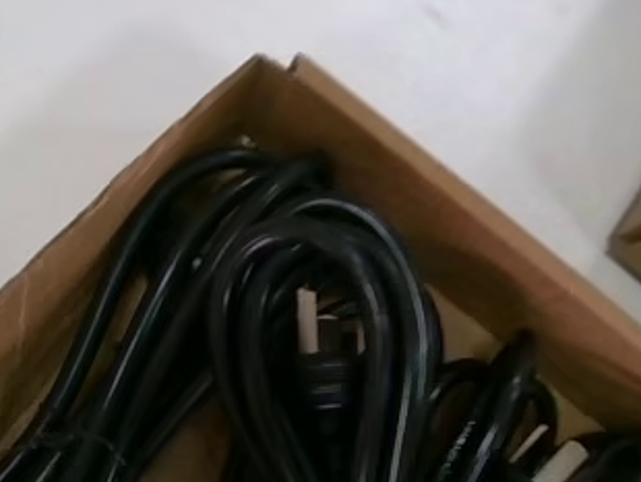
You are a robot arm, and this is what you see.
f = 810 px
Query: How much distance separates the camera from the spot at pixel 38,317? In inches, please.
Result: It's about 8.2 inches away.
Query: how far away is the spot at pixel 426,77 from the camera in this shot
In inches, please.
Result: It's 11.6 inches away.
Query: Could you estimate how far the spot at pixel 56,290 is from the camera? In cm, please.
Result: Approximately 20.8 centimeters.
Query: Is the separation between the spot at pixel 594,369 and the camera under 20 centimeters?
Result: No.
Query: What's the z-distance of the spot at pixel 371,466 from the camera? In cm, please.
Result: 18.2 centimeters, roughly.
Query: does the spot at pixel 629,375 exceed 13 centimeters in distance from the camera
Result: Yes.
